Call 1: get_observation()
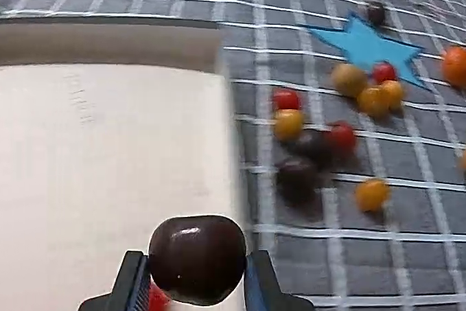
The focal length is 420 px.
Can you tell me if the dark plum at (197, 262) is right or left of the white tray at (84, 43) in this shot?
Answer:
Right
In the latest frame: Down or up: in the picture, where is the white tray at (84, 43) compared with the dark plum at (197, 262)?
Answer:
Up
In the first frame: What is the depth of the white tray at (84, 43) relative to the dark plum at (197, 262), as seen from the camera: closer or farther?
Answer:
Farther
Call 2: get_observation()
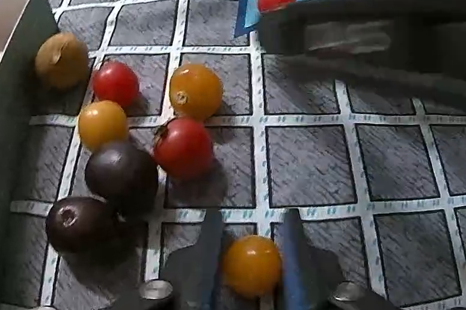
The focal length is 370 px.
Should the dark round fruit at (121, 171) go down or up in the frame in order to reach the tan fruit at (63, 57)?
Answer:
Up
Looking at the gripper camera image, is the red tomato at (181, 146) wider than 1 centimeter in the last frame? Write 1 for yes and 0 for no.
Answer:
1
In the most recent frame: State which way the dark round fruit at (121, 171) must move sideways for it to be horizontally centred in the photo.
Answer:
Right
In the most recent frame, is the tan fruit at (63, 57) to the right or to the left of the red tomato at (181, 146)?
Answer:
Left
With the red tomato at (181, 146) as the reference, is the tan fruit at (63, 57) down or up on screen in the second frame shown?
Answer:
Up
